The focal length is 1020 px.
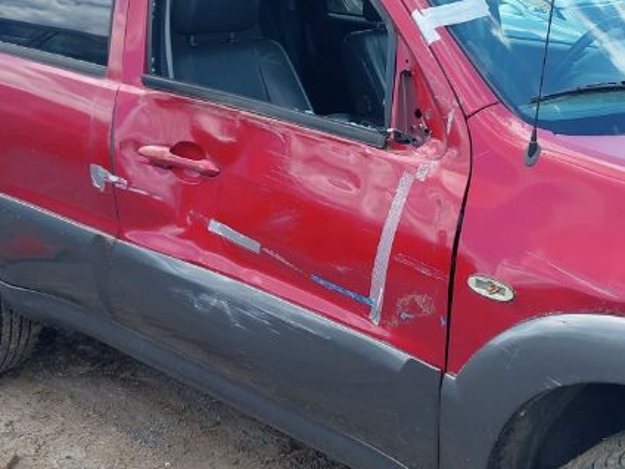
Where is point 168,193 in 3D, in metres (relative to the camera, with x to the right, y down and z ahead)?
(-0.41, -0.11, 2.86)

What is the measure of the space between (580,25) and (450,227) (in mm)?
770

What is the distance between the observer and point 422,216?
7.44 feet

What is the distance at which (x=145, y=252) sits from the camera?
9.78 ft

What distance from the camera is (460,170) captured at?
2.23m

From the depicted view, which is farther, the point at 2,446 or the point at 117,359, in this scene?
the point at 117,359

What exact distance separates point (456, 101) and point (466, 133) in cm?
8

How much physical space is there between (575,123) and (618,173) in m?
0.26

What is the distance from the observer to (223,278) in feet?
9.09

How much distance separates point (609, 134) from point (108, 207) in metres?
1.54

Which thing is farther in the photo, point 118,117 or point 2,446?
point 2,446

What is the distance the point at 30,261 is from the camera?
11.3 ft

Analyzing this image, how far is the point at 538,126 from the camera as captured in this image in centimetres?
222

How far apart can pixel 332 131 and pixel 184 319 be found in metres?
0.78

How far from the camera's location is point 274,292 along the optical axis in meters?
2.64

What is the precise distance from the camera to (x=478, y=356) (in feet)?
7.22

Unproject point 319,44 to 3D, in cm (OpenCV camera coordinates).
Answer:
(2, -70, 374)

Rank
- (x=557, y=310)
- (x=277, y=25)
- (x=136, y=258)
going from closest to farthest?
(x=557, y=310)
(x=136, y=258)
(x=277, y=25)

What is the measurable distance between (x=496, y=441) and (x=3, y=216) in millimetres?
1957

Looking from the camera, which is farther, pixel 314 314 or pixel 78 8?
pixel 78 8

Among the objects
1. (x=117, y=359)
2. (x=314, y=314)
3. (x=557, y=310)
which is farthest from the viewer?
(x=117, y=359)

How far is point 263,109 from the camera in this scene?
8.65 feet

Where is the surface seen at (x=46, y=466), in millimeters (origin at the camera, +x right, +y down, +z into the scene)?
(-913, 796, 3508)
